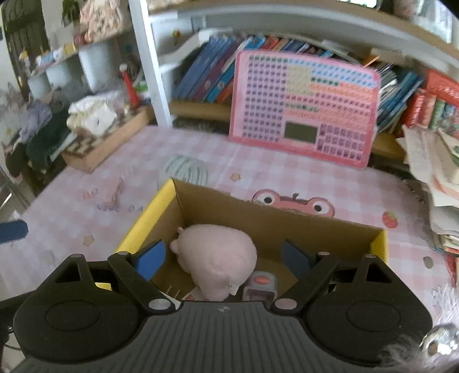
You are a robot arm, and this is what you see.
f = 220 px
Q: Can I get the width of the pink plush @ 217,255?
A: 7.8 centimetres.
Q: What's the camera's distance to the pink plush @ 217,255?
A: 20.8 centimetres.
